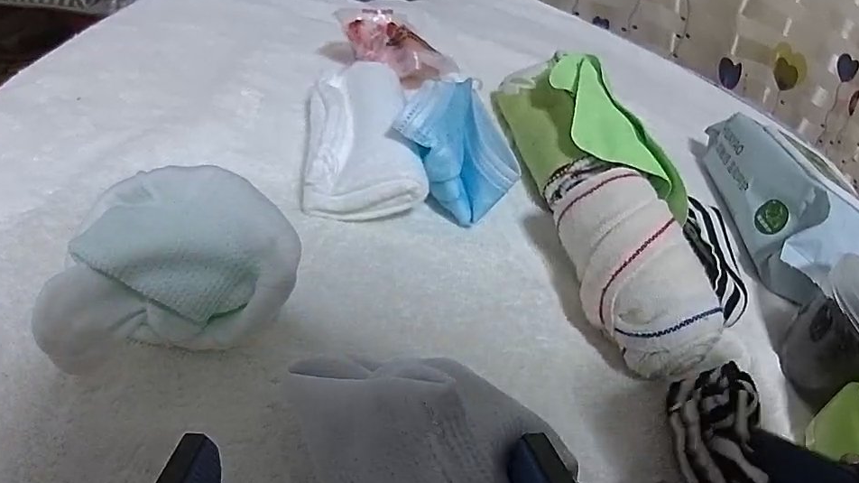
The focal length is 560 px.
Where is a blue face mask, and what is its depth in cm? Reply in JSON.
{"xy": [465, 151], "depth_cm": 22.4}
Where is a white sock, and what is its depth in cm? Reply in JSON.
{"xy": [645, 290], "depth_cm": 17.4}
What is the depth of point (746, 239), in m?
0.278
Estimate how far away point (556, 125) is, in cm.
25.3
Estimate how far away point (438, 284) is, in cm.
20.4
